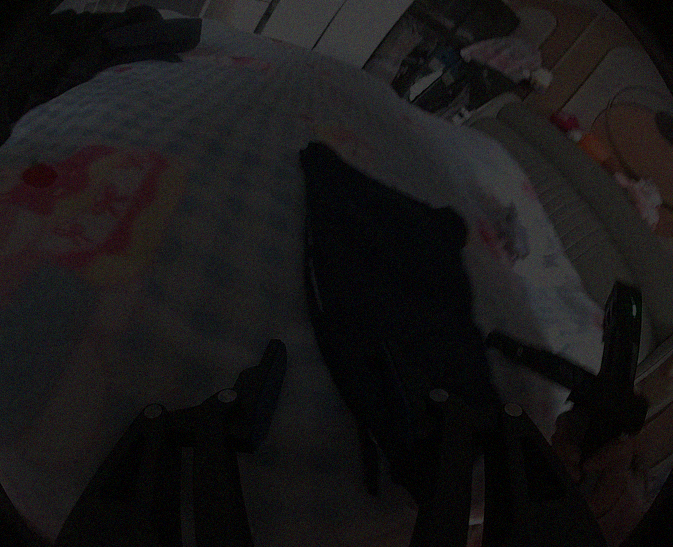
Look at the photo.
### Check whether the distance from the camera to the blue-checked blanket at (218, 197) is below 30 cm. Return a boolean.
true

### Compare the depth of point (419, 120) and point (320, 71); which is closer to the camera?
The closer one is point (320, 71).

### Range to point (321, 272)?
15.1 cm from the camera.

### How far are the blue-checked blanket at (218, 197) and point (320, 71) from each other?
I'd say 79.9 cm.

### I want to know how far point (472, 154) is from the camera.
75.3 cm.

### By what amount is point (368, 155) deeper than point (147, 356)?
Approximately 26.2 cm.

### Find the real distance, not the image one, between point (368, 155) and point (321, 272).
~26.1 cm

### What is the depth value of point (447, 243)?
It's 24.7 cm away.

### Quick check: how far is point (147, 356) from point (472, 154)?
101.2 cm

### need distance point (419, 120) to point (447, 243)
I'd say 87.8 cm.

